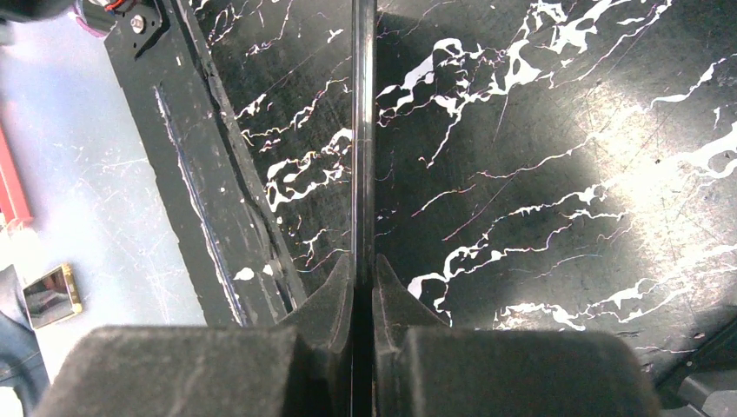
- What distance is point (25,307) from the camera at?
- 24.7 in
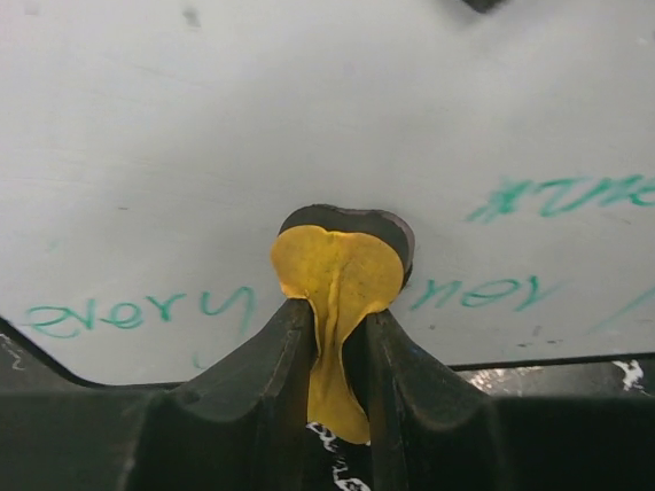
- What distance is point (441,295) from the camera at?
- 6.7 in
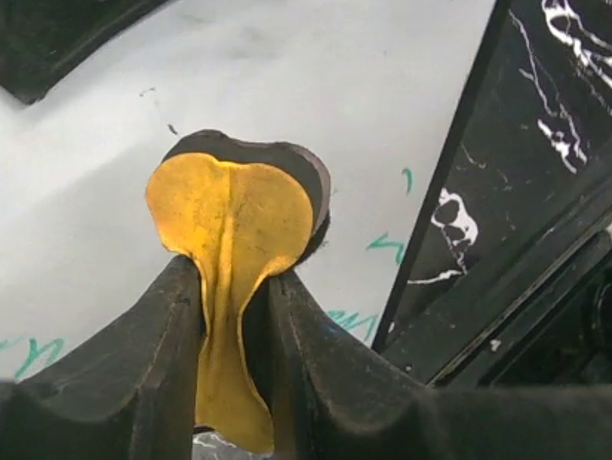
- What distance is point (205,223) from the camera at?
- 4.9 in
